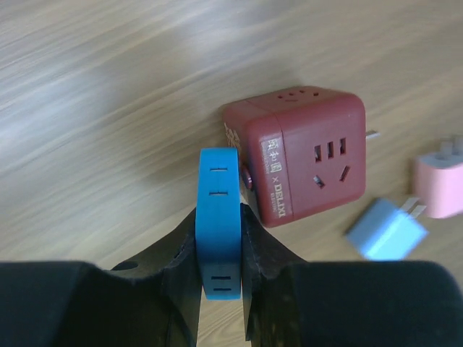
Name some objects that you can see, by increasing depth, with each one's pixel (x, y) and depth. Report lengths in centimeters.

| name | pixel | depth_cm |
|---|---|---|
| blue plug adapter | [218, 220] | 10.7 |
| red cube power socket | [302, 150] | 13.2 |
| pink plug adapter | [438, 176] | 20.4 |
| blue plug adapter | [386, 231] | 21.0 |

